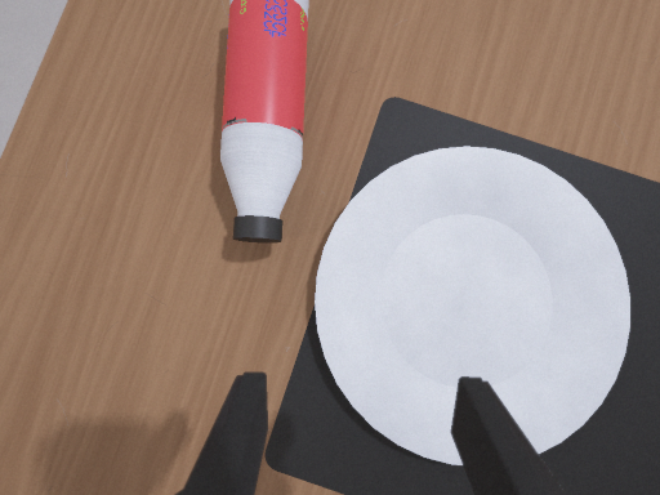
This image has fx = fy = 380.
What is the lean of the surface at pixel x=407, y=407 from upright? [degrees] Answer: 77°.
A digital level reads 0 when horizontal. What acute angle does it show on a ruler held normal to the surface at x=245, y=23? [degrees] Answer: 67°.
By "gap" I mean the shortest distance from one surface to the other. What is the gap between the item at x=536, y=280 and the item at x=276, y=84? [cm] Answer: 2.7 cm.
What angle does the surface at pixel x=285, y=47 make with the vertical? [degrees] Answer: 55°.
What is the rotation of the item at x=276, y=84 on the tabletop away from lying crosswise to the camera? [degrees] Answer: 88°.
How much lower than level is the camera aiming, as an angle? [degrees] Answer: 85°.
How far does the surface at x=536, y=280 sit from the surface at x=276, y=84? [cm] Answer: 21.1 cm.
